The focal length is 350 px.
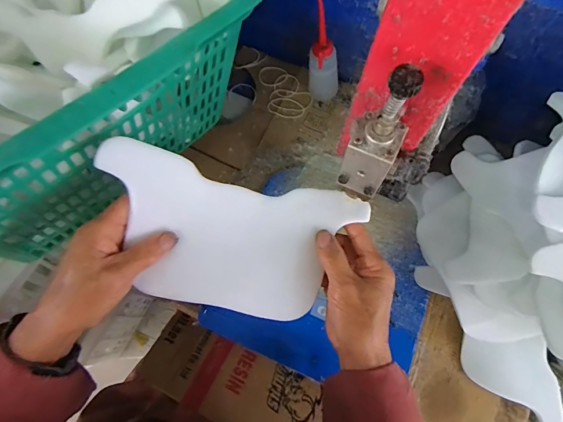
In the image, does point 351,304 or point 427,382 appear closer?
point 351,304

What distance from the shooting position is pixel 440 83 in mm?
216

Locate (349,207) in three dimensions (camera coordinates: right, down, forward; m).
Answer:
(0.069, -0.003, 0.362)

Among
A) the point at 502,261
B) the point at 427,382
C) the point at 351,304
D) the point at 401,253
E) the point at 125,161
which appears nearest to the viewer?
the point at 125,161

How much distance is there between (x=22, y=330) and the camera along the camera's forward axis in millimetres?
283

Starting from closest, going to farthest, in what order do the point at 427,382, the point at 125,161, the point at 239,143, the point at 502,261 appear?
the point at 125,161, the point at 502,261, the point at 427,382, the point at 239,143

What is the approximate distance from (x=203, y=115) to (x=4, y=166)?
269 mm

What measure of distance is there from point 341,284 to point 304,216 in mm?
76

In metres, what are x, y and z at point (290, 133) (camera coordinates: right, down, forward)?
(0.016, -0.137, 0.621)

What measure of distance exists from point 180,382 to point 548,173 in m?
0.556

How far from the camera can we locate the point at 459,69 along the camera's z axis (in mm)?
203

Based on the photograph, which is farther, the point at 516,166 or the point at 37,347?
the point at 516,166

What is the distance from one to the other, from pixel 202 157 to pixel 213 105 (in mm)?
136

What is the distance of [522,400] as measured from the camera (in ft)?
1.657

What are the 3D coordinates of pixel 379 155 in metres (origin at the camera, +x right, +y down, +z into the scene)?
(0.070, -0.040, 0.254)

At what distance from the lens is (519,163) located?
0.437 metres

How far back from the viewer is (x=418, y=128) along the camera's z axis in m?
0.260

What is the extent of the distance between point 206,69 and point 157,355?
435 millimetres

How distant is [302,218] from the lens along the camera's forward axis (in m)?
0.357

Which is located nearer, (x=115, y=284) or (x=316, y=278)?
(x=115, y=284)

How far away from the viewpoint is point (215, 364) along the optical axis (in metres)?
0.557

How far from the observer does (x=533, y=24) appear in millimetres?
450
